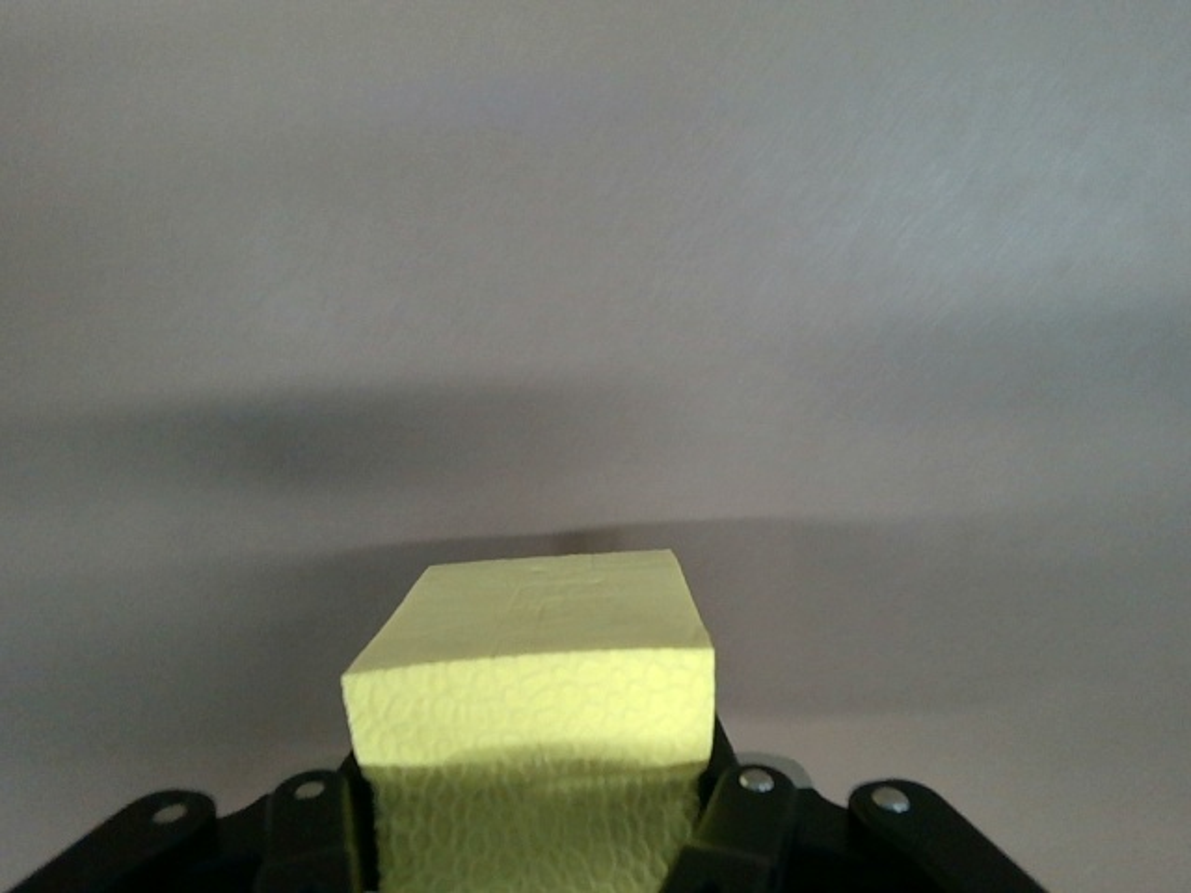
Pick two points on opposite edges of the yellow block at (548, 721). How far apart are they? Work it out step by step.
Actual size ≈ 6.0 cm
Endpoints: (348, 721), (711, 721)
Size in pixels = 711 − 348 = 363 px
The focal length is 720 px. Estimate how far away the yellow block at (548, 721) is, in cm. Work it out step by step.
Distance from the camera = focal length × actual size / size in pixels = 720 × 6.0 / 363 = 11.9 cm
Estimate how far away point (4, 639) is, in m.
0.24
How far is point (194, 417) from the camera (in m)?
0.23
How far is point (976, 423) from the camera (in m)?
0.21
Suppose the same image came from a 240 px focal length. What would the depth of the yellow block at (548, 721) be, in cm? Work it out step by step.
Distance from the camera = focal length × actual size / size in pixels = 240 × 6.0 / 363 = 4.0 cm
